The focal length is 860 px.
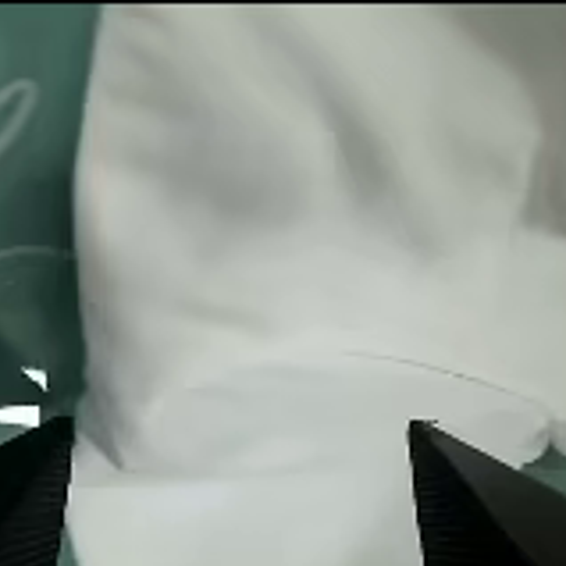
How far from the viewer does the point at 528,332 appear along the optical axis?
28.6 centimetres

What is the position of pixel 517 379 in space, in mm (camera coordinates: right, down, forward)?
(80, 33, 295)

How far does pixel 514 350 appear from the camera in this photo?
0.937ft

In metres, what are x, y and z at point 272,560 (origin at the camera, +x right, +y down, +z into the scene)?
(-0.003, 0.088, 0.269)

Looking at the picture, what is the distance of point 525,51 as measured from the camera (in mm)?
208

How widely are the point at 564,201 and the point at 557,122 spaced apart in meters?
0.032

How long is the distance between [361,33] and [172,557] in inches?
5.92

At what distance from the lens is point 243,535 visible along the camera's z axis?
0.829 ft

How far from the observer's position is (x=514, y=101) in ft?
0.714

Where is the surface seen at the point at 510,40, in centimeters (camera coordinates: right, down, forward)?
(5.3, -5.6, 20.3)

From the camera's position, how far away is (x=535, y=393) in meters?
0.308

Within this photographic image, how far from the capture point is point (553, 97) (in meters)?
0.225

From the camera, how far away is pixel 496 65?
0.206 m

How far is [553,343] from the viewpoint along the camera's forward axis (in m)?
0.299
